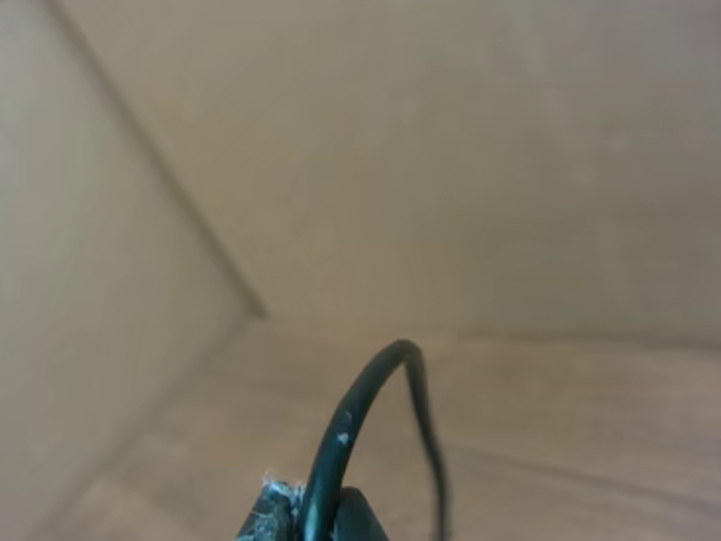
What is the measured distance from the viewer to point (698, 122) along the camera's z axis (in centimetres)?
47.9

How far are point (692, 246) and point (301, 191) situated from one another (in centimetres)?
47.5

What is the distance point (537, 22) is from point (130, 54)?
0.624 m

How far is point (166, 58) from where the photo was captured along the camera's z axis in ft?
2.787

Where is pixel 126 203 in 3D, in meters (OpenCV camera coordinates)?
(-0.392, -0.111, 1.051)

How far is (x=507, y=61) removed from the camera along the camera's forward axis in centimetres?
54.4

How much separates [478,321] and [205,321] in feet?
1.834

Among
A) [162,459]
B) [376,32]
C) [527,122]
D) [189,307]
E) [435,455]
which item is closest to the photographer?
[527,122]

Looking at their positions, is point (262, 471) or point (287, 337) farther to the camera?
point (287, 337)

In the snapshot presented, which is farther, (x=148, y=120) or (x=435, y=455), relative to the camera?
(x=148, y=120)

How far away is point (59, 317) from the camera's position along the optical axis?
977 mm

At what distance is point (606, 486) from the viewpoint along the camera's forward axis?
53.0cm

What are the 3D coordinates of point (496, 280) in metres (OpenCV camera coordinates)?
(0.151, 0.011, 0.723)

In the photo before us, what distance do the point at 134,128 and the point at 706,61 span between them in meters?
0.874

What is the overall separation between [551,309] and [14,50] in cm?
85.2

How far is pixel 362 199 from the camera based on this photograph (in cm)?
78.3

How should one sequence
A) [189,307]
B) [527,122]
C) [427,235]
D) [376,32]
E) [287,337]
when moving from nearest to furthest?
[527,122] < [376,32] < [427,235] < [287,337] < [189,307]

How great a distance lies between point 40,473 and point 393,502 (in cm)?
62.3

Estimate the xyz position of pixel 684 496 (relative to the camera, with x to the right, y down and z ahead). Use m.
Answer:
(0.246, 0.172, 0.491)

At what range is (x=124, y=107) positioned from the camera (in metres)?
1.016

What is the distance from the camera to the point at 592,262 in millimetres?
624

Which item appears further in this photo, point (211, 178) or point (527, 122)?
point (211, 178)

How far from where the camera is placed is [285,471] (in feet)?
2.500
